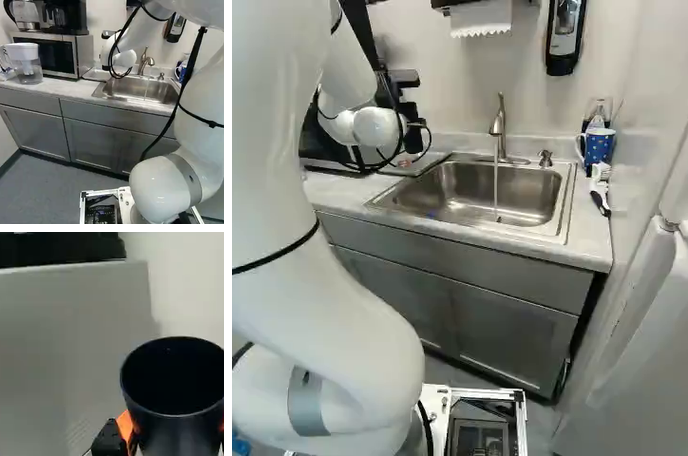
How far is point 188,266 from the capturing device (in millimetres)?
422

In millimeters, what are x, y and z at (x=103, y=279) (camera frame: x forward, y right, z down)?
(346, -9, -99)

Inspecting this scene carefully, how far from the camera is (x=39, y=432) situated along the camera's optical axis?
0.296 meters

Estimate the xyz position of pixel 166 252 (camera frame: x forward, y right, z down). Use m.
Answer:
(0.449, 0.120, -0.201)

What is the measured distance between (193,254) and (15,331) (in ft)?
1.149

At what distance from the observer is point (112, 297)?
361mm

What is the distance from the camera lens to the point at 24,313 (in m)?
0.270

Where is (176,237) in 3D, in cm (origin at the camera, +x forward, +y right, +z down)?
(42.3, 13.4, -22.3)

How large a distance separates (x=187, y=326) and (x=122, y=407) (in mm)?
249

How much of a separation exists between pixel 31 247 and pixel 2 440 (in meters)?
0.235

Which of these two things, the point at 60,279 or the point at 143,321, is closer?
the point at 60,279

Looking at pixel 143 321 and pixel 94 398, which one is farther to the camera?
pixel 143 321

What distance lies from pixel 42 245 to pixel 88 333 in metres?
0.121

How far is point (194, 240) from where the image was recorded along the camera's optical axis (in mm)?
398

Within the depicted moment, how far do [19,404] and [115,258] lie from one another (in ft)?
0.942

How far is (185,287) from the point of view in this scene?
441 mm

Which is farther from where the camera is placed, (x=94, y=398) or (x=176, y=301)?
(x=176, y=301)

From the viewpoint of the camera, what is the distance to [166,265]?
0.459 m

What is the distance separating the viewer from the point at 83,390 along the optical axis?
0.341 m

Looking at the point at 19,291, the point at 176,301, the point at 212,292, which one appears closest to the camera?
the point at 19,291

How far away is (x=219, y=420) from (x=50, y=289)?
0.838 ft

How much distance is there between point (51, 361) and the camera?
0.298 meters

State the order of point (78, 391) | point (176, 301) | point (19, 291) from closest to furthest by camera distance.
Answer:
point (19, 291), point (78, 391), point (176, 301)
